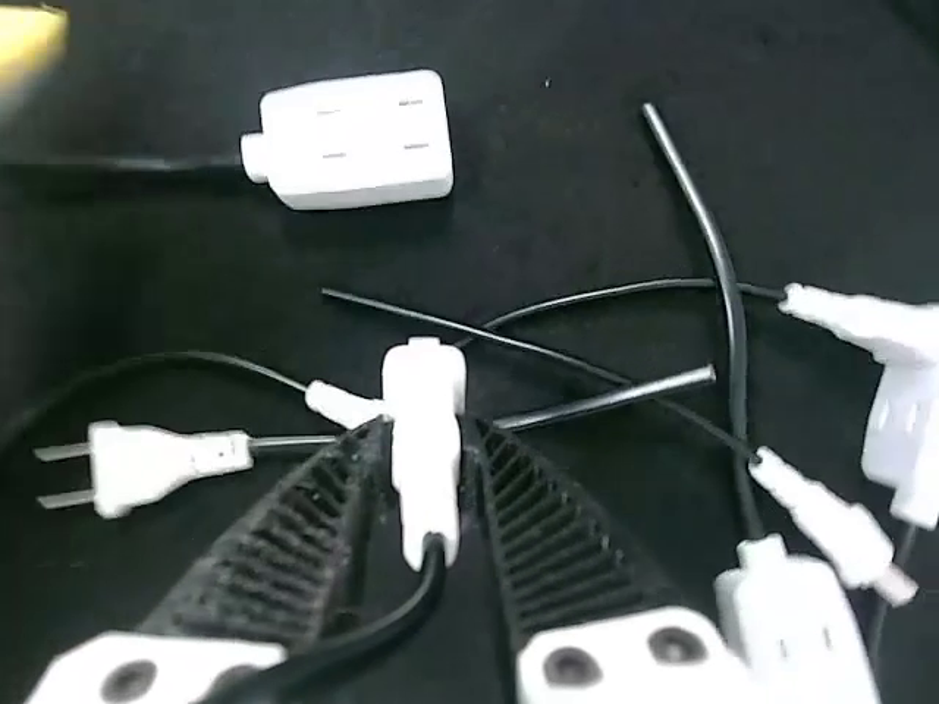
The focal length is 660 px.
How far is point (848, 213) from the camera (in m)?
0.199
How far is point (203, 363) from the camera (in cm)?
18.7
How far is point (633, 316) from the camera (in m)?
0.194
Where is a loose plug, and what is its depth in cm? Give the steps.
Location: (140, 462)
Endpoints: (145, 426), (145, 503)
Span in the image = 503 − 426 = 77 px
Real span ≈ 2.1 cm
Depth = focal length × real span ÷ span in the image = 660 × 2.1 ÷ 77 = 18.0 cm
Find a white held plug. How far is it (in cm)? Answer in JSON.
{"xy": [423, 385], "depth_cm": 13.1}
